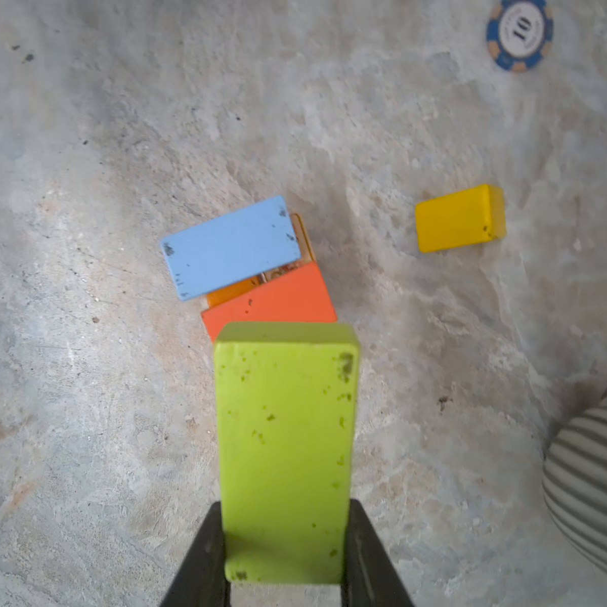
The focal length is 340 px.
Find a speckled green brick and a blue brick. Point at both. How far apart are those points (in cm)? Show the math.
Speckled green brick: at (287, 430), depth ≈ 7.2 cm
Blue brick: at (231, 247), depth ≈ 15.8 cm
Gap in the image plane ≈ 6.1 cm
Depth gap = 15.8 - 7.2 = 8.6 cm
Total distance = √(gap in the image plane² + depth gap²) = √(6.1² + 8.6²) = 10.5 cm
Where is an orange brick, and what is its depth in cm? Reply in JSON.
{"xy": [270, 302], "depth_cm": 16.2}
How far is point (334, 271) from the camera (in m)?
0.221
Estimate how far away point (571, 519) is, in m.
0.206
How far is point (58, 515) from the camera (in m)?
0.234
